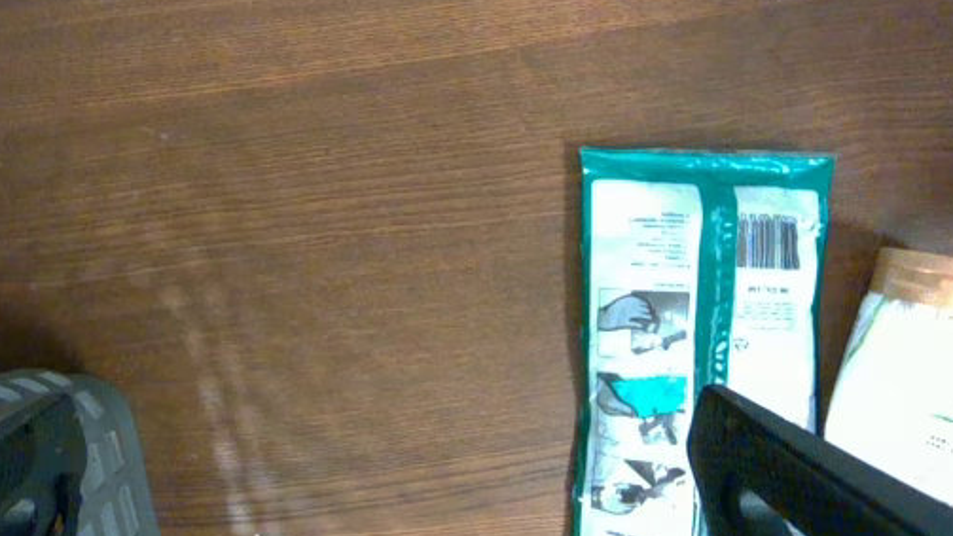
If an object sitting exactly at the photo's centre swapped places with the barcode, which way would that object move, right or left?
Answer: Right.
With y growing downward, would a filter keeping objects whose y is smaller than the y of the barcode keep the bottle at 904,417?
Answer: No.
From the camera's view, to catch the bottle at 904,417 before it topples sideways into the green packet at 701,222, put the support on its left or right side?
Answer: Left.
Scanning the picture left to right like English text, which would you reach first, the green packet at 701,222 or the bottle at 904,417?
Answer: The green packet.
